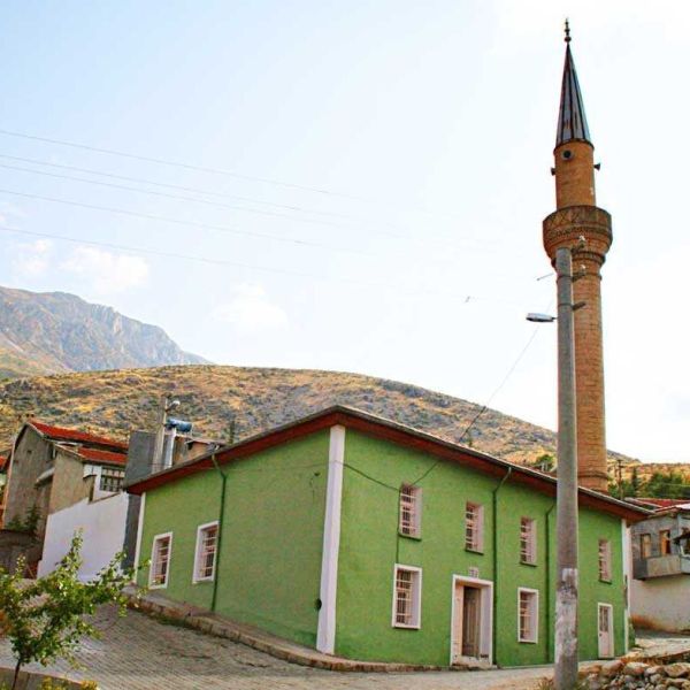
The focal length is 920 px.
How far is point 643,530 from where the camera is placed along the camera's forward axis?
1690 inches

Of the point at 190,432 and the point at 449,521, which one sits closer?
the point at 449,521

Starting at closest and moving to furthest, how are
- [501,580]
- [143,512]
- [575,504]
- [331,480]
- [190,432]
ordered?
1. [575,504]
2. [331,480]
3. [501,580]
4. [143,512]
5. [190,432]

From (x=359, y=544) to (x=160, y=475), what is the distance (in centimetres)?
740

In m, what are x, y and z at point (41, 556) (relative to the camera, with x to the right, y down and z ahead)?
(-10.78, 7.51, 32.72)

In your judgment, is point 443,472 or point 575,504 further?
point 443,472

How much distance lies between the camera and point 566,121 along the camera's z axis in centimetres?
3681

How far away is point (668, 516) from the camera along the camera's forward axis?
41.2 meters

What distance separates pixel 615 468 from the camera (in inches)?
2803

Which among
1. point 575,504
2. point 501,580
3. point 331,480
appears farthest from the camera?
point 501,580

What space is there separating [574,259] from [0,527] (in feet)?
83.7

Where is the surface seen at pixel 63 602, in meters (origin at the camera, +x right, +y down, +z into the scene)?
(-3.24, 2.96, 10.61)

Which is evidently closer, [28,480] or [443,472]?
[443,472]

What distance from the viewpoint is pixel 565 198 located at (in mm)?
35281

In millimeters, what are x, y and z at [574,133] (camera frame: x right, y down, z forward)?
(9043, -8317, 36250)

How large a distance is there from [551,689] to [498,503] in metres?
8.47

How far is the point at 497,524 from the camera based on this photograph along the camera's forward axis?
21.0 meters

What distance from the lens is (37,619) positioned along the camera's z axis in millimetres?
11805

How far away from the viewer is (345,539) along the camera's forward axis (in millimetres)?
17344

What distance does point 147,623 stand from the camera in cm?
1984

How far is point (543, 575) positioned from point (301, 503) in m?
7.15

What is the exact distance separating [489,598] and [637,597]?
970 inches

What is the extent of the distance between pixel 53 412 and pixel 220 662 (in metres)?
68.2
